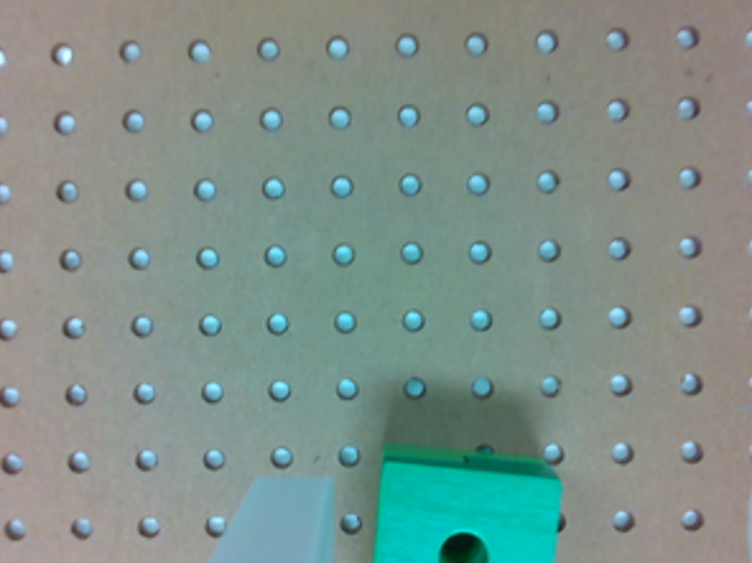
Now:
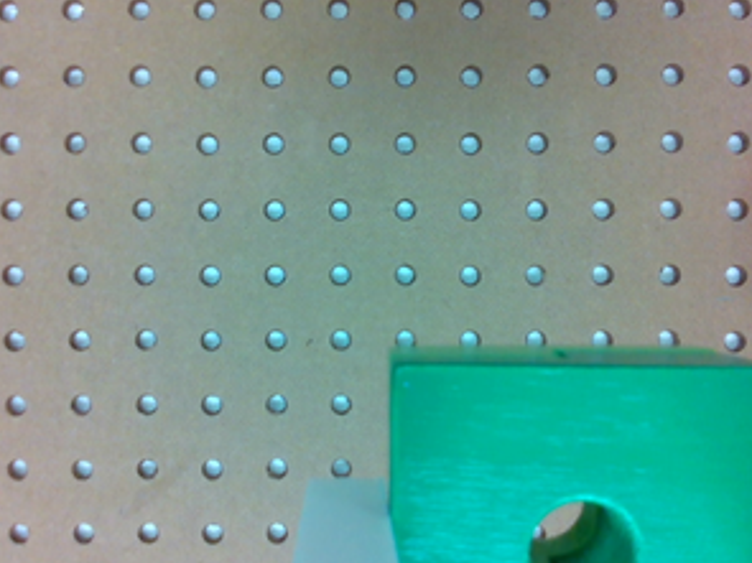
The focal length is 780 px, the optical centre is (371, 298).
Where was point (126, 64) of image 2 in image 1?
[121, 179]
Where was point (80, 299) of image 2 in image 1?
[78, 420]
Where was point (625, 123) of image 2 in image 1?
[641, 229]
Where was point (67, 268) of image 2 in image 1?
[64, 388]
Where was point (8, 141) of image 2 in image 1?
[1, 259]
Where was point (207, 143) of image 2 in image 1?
[207, 257]
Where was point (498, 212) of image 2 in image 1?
[510, 322]
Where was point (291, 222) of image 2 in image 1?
[295, 336]
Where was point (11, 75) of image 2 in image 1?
[2, 191]
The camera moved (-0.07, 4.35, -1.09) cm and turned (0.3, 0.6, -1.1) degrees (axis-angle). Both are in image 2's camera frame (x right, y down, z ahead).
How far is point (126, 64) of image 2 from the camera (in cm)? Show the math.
Match in image 1: (121, 179)
Lens distortion: small
Without the rotation = (121, 179) rotated by (-0.3, -0.6, 1.1) degrees = (114, 178)
Parallax in y = 178 - 64 = 114 px
Pixels from centre = 178 - 298 = -120 px
Depth = (focal length * move down - pixels from centre * move ahead) / parallax = (780 * 4.35 - (-120) * (-1.09)) / 114 = (3393 - 130.8) / 114 = 3262.2 / 114 = 28.6 cm
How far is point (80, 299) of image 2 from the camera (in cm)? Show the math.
Match in image 1: (78, 420)
Lens distortion: small
Without the rotation = (78, 420) rotated by (-0.3, -0.6, 1.1) degrees = (66, 419)
Parallax in y = 419 - 299 = 120 px
Pixels from centre = 419 - 298 = 121 px
Depth = (focal length * move down - pixels from centre * move ahead) / parallax = (780 * 4.35 - 121 * (-1.09)) / 120 = (3393 - (-131.89)) / 120 = 3524.89 / 120 = 29.4 cm
